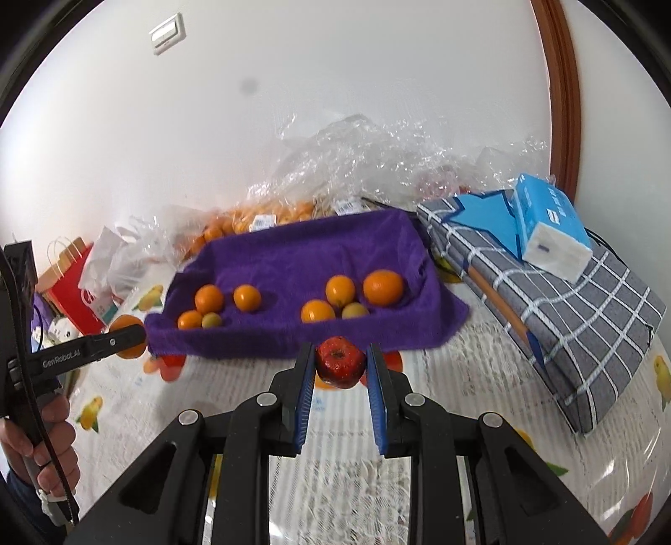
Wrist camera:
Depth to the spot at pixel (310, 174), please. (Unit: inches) 17.7
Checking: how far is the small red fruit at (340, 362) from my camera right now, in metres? 0.107
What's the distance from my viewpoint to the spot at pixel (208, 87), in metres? 0.363
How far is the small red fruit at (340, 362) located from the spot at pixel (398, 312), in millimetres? 120
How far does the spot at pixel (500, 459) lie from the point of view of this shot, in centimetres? 4.5
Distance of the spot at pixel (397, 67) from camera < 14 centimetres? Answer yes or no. no
